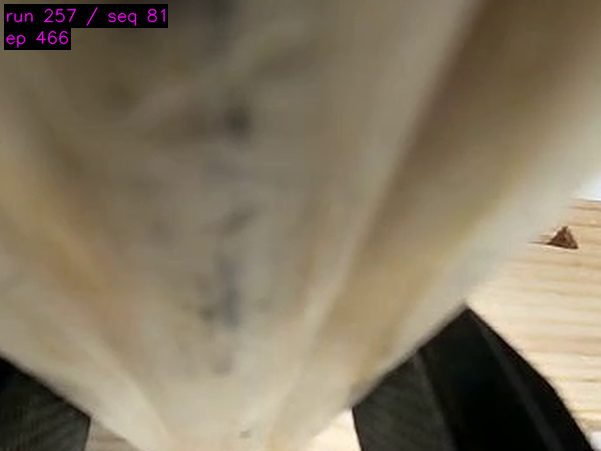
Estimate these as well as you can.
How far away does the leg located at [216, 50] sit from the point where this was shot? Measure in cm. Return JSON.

{"answer_cm": 4.1}

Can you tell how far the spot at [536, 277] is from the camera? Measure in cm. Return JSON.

{"answer_cm": 17.4}

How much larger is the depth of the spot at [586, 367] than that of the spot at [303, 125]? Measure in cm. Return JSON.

{"answer_cm": 11.6}

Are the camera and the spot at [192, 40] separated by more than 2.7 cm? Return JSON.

{"answer": true}

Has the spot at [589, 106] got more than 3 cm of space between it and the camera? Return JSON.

{"answer": true}

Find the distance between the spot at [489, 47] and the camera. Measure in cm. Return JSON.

{"answer_cm": 4.5}

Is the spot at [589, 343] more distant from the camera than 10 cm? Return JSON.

{"answer": true}

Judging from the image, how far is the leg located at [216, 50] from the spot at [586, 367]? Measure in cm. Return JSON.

{"answer_cm": 15.8}

